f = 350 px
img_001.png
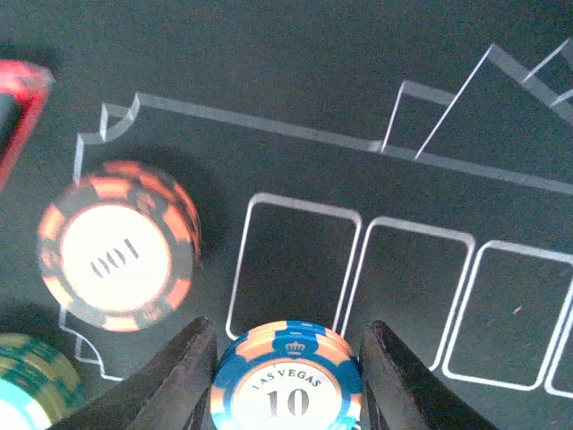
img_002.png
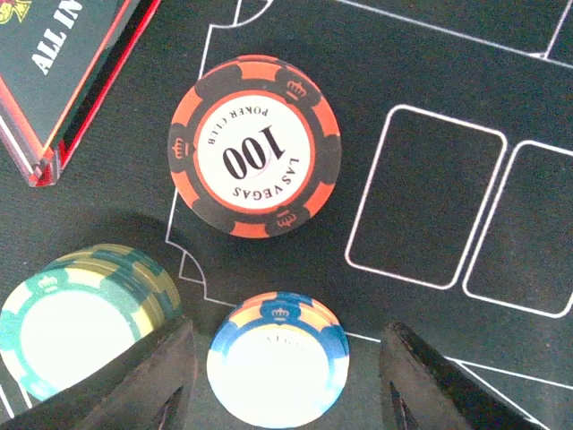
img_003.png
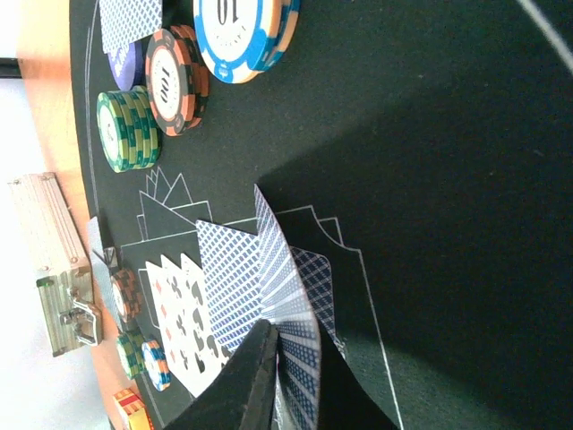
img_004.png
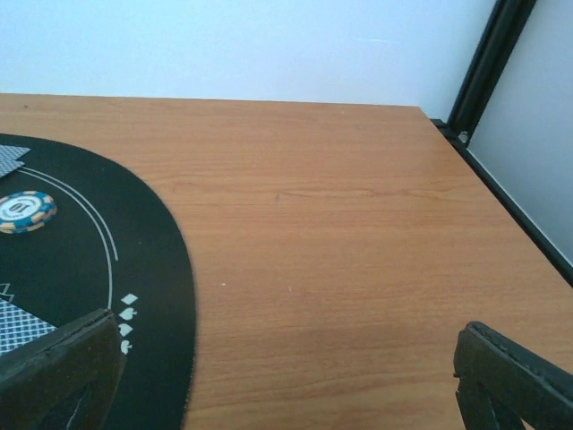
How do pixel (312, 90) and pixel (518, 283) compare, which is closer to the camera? Pixel (518, 283) is closer.
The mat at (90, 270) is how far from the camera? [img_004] The mat at (90, 270) sits about 9.0 inches away.
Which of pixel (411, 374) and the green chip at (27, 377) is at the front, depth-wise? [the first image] Pixel (411, 374) is nearer the lens.
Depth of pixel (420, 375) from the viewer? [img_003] It's 3.3 inches away.
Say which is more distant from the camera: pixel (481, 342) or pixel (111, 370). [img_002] Pixel (481, 342) is deeper.
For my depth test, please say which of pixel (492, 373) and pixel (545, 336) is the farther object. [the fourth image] Pixel (545, 336) is deeper.
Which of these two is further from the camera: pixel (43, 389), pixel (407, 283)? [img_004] Pixel (407, 283).
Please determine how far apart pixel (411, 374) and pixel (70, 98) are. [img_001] Roughly 4.3 inches.
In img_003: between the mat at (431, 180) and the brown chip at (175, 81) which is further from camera The brown chip is deeper.
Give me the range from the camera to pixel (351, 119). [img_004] That's 17.2 inches.
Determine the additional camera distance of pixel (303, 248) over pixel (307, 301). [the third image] It's 1.1 inches deeper.
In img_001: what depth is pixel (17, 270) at Pixel (17, 270) sits about 4.1 inches away.
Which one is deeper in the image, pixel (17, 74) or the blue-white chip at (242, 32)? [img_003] Pixel (17, 74), I'd say.
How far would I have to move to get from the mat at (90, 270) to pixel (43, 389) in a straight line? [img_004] Roughly 7.2 inches in a straight line.
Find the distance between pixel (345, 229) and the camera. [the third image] About 3.7 inches.
